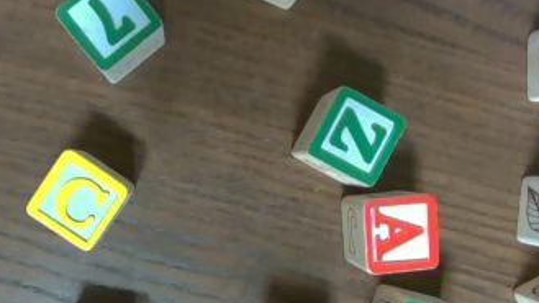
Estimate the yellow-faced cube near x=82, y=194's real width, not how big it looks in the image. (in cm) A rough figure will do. 3
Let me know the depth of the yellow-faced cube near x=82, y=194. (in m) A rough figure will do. 0.20
